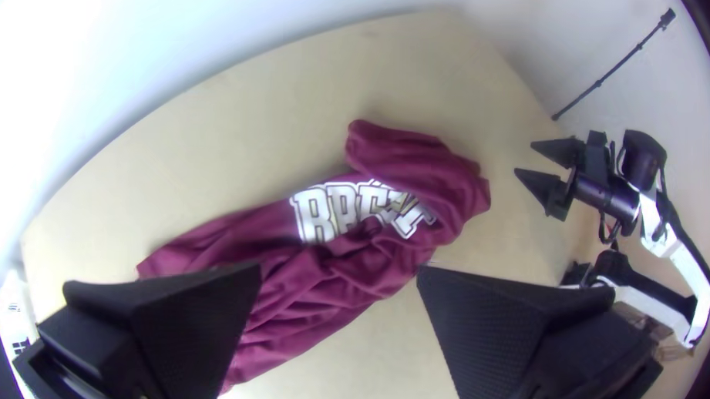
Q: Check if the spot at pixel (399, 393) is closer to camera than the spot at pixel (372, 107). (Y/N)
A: Y.
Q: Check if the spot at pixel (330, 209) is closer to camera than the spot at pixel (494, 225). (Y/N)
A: Y.
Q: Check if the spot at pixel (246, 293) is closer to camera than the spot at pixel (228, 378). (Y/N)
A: Y.
